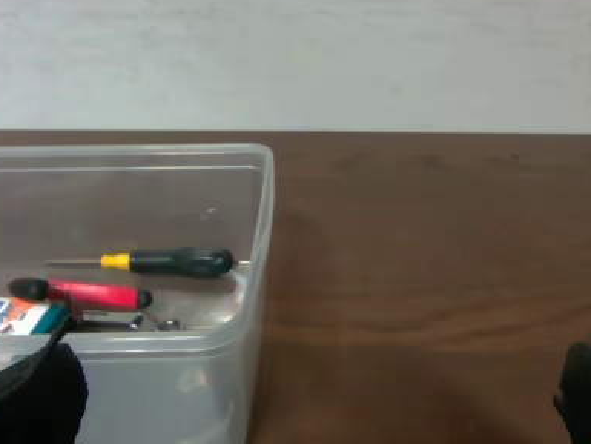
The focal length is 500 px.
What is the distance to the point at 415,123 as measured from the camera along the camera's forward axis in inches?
23.50

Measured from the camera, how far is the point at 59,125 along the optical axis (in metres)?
0.638

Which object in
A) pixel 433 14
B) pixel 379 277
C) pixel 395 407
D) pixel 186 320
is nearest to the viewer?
pixel 395 407

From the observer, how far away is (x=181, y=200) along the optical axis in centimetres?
36.9

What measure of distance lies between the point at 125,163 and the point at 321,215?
18.2cm

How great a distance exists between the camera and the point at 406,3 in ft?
1.702

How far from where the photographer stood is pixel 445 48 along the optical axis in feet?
1.780

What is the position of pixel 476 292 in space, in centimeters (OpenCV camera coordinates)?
(13.4, 5.2, 36.3)

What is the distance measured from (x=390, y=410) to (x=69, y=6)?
1.742 ft

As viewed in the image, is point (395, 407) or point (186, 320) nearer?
point (395, 407)

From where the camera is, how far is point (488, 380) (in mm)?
298

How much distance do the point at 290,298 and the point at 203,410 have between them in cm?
13.3

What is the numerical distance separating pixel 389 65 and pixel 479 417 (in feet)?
1.323

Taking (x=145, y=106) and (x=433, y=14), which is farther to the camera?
(x=145, y=106)

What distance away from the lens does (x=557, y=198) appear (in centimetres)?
46.4

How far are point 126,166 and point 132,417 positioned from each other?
0.570ft

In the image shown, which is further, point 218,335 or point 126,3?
point 126,3

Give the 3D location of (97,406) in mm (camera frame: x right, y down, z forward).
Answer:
(-93, 87, 242)

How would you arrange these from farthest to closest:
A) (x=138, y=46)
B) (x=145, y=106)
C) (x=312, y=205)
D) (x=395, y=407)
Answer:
(x=145, y=106), (x=138, y=46), (x=312, y=205), (x=395, y=407)

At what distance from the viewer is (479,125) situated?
0.591m

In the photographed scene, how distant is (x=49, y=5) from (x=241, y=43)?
0.705 feet

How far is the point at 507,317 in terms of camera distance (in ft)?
1.117

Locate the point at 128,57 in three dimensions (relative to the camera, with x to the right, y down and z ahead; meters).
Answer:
(-0.193, -0.191, 0.578)
